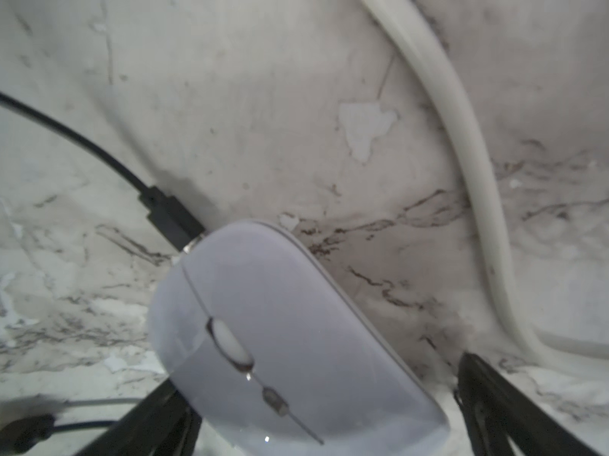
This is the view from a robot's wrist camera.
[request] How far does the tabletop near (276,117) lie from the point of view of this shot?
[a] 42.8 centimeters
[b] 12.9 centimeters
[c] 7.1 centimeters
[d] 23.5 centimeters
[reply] [c]
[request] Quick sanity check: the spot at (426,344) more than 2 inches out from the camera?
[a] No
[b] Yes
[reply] [b]
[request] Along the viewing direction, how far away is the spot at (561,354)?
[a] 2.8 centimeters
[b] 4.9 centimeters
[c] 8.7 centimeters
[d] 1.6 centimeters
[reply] [c]
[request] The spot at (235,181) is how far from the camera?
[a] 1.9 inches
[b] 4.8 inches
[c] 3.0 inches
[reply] [c]
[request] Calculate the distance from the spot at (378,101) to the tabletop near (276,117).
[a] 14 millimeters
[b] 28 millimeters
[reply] [b]
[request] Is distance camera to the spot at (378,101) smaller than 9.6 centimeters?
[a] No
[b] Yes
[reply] [b]
